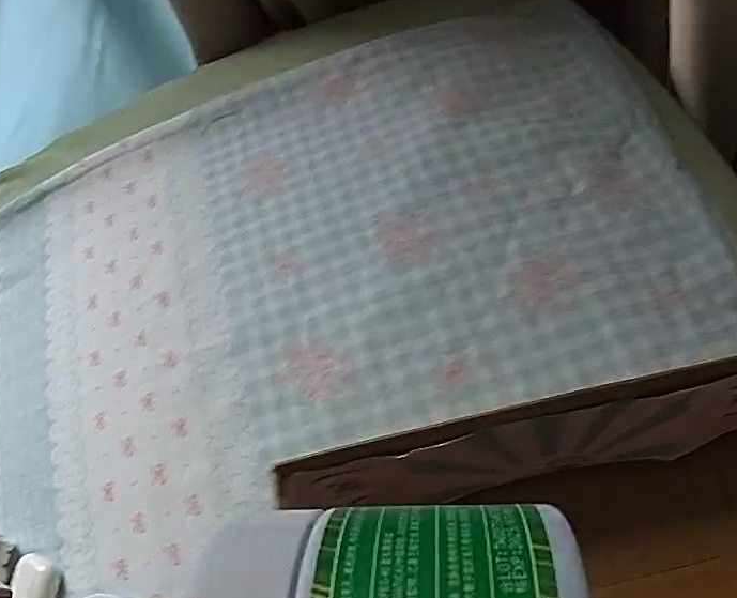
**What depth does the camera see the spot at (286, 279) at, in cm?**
51.3 cm

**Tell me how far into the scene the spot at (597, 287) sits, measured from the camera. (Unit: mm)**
444 mm

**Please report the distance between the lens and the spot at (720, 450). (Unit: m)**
0.355 m

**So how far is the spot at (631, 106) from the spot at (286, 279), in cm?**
32.5 cm

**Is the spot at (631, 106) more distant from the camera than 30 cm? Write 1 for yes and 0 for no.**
1

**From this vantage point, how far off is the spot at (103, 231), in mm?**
605 mm

